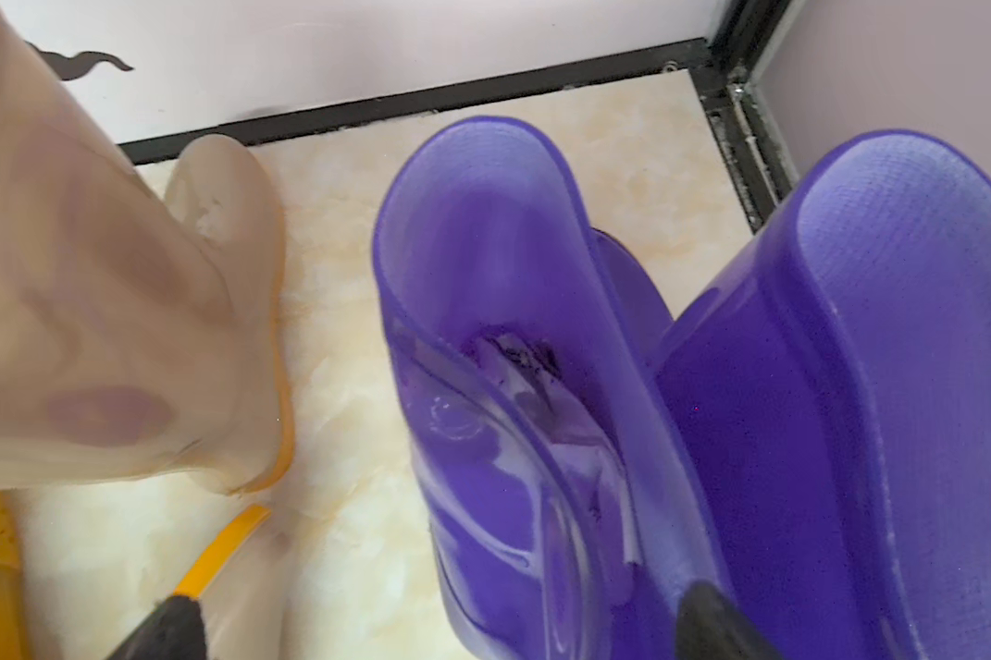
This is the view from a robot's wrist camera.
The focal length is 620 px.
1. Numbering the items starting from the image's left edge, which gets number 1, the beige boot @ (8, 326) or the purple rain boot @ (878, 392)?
the beige boot
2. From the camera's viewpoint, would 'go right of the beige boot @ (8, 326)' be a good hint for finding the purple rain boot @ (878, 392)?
yes
